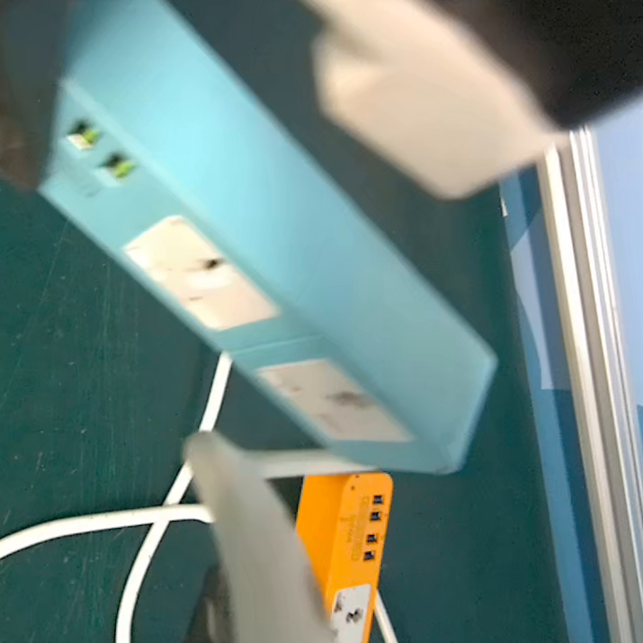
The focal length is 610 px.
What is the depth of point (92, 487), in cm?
31.7
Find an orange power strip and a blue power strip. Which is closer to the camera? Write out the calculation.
Orange power strip: pixel (343, 507), depth ≈ 36.4 cm
Blue power strip: pixel (181, 177), depth ≈ 11.7 cm
Compare the depths: 11.7 < 36.4
Closer to the camera: blue power strip
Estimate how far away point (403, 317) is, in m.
0.145
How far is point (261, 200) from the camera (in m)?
0.127
